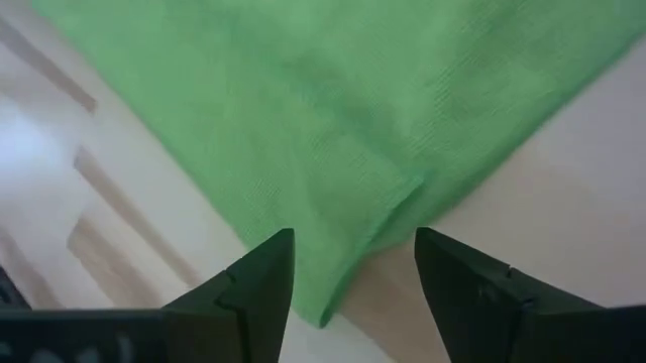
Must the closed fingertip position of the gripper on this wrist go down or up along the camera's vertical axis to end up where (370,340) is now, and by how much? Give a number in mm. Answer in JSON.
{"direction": "down", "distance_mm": 45}

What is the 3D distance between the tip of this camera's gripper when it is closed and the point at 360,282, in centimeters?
3.4

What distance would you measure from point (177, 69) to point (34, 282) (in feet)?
0.576

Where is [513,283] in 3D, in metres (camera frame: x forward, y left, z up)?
(0.067, -0.039, -0.021)

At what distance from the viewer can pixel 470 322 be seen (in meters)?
0.074

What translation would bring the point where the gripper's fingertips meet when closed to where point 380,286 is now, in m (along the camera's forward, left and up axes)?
(0.022, -0.012, -0.023)

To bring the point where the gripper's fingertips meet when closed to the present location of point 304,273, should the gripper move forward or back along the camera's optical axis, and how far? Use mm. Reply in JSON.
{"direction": "forward", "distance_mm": 33}

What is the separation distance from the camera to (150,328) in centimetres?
3.5

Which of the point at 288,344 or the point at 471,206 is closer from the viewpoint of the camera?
the point at 471,206

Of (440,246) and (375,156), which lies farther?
(375,156)

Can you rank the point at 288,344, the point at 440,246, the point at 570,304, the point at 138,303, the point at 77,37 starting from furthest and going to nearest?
1. the point at 77,37
2. the point at 138,303
3. the point at 288,344
4. the point at 440,246
5. the point at 570,304

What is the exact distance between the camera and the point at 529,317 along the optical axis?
56mm

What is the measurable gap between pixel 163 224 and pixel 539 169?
17.5cm

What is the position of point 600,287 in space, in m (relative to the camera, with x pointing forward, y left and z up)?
(0.105, -0.089, -0.034)

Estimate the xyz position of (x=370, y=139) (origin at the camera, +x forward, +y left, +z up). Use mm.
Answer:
(134, -19, 18)

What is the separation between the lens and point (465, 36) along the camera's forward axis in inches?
4.72

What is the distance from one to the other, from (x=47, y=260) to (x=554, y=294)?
271mm

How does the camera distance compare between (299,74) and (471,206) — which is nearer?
(471,206)

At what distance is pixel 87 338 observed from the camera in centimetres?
3.5

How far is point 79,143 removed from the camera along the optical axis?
20.4 centimetres

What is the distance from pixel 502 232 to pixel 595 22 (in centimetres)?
7.6

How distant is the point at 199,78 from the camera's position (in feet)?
0.555

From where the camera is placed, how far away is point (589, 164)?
10.7 centimetres

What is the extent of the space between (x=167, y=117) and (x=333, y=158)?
3.96 inches

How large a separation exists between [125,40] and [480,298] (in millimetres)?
221

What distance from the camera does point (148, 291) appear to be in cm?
17.7

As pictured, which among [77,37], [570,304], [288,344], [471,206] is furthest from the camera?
[77,37]
